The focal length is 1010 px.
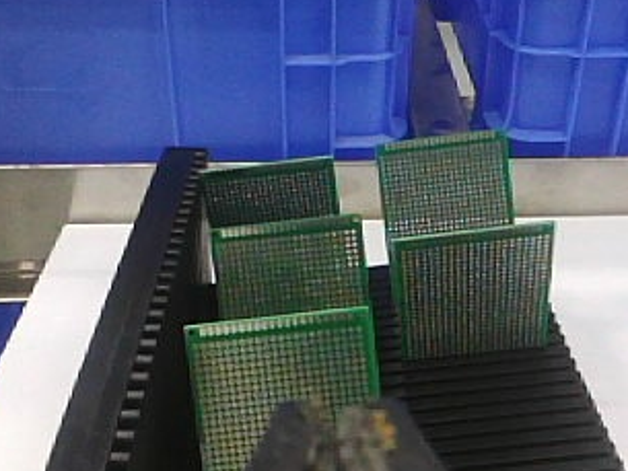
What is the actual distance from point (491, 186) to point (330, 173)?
0.07m

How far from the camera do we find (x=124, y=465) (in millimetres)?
270

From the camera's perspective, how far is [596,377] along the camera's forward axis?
476mm

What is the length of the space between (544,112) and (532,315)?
212mm

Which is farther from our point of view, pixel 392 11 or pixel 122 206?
pixel 122 206

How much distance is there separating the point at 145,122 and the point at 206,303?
0.20 meters

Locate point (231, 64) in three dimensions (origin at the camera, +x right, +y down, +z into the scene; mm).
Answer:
(-47, -97, 578)

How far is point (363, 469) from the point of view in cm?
10.1

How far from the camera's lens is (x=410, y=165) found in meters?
0.46

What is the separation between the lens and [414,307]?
404 mm

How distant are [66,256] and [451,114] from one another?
0.26 m

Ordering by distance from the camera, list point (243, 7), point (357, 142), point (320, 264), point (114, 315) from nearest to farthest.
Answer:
point (114, 315) < point (320, 264) < point (243, 7) < point (357, 142)

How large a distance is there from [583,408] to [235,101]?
289mm

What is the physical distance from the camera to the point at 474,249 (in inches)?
15.19

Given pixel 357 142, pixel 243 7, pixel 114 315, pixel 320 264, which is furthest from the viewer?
pixel 357 142

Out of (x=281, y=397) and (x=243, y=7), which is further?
(x=243, y=7)

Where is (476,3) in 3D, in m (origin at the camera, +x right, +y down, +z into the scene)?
(0.105, -0.149, 0.651)

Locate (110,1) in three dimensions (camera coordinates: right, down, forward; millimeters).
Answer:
(-111, -127, 557)

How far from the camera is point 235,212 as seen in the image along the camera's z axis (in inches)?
17.84

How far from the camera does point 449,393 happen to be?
0.40 m

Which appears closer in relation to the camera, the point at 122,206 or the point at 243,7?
the point at 243,7

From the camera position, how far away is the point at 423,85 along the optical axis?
69.2 cm

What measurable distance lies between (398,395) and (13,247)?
0.32m
